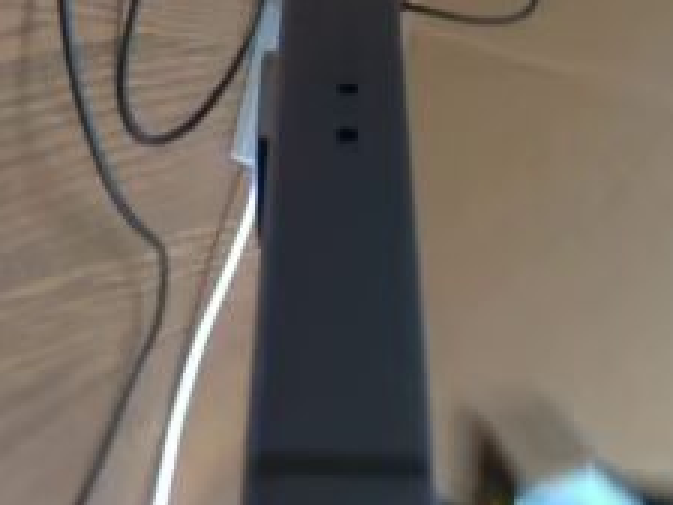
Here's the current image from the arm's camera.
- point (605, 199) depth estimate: 0.996 m
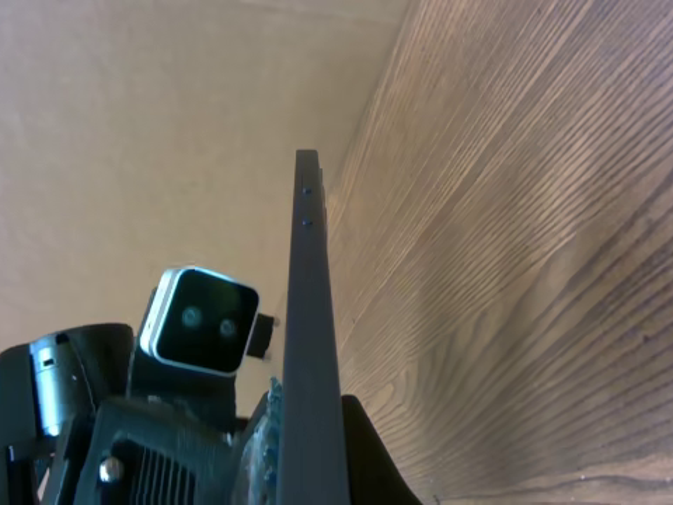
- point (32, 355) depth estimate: 0.224 m
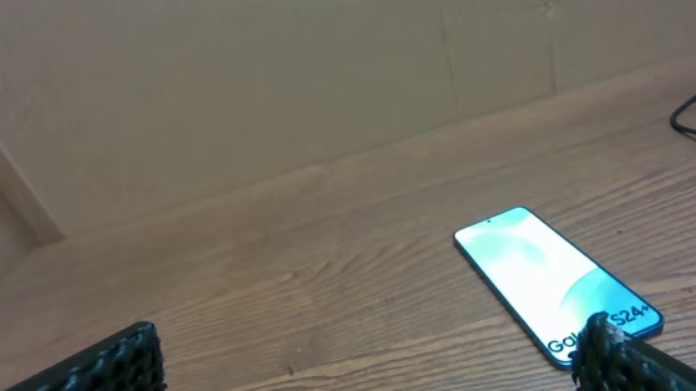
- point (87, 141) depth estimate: 0.597 m
